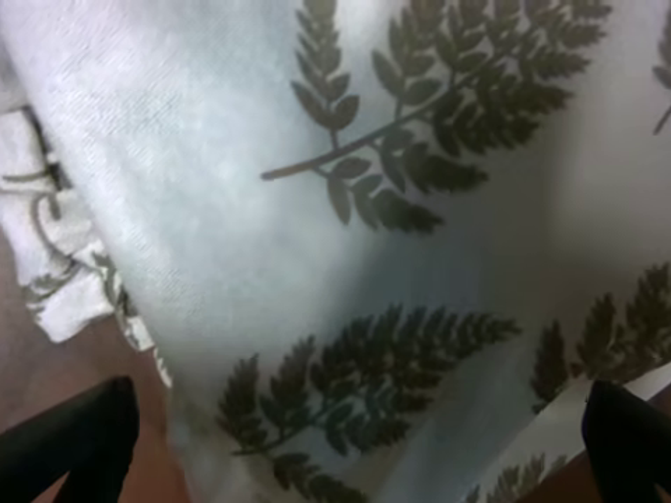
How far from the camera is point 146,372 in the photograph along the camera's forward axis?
0.149 m

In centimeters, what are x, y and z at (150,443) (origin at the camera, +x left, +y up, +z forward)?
(6.1, -6.4, 15.3)

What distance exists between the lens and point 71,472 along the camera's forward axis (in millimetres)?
85

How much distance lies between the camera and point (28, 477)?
6.9 centimetres

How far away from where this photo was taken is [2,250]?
0.133m

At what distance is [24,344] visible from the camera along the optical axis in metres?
0.138

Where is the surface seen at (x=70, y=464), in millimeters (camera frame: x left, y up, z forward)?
(44, -36, 78)

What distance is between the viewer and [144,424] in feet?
0.496

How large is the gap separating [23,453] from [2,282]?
8.6 cm

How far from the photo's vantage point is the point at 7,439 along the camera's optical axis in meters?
0.069

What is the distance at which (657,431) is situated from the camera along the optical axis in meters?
0.070

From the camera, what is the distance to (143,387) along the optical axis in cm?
15.0

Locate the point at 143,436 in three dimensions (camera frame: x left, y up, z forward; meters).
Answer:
(0.063, -0.061, 0.152)
